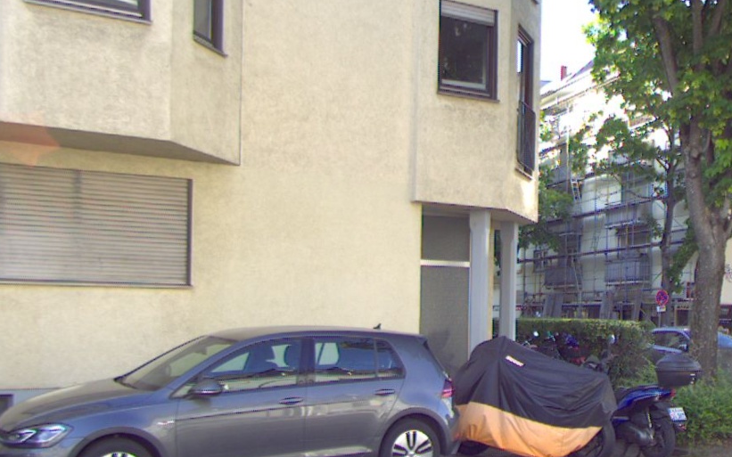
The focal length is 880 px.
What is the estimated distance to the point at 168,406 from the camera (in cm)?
730

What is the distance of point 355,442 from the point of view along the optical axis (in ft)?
26.1

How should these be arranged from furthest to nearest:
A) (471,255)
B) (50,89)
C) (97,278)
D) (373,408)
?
(471,255) → (97,278) → (50,89) → (373,408)

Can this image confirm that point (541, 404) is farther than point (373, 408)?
Yes

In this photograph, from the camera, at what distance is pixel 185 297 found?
1117 centimetres

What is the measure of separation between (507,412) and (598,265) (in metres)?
38.1

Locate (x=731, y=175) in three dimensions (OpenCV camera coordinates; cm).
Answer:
(444, -64, 1031)

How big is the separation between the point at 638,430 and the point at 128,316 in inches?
241

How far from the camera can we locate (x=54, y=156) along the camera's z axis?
35.1ft

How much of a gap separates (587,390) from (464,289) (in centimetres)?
418

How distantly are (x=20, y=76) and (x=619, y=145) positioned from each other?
30189 mm

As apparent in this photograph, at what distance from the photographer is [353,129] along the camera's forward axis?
12182 millimetres

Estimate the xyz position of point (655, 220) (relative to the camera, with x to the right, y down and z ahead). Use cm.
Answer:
(1388, -46, 4086)

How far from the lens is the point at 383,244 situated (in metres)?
12.3

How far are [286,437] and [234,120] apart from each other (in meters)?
4.97

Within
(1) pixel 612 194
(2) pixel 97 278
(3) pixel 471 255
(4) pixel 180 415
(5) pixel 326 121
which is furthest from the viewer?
(1) pixel 612 194

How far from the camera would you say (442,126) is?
12.5 meters

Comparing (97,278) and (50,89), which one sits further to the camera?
(97,278)

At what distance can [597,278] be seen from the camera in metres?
45.7

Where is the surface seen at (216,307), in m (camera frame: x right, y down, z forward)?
(-1.84, 0.97, 11.30)

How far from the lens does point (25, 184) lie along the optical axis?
10641 millimetres

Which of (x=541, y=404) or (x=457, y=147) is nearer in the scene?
(x=541, y=404)

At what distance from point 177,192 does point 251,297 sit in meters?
1.52
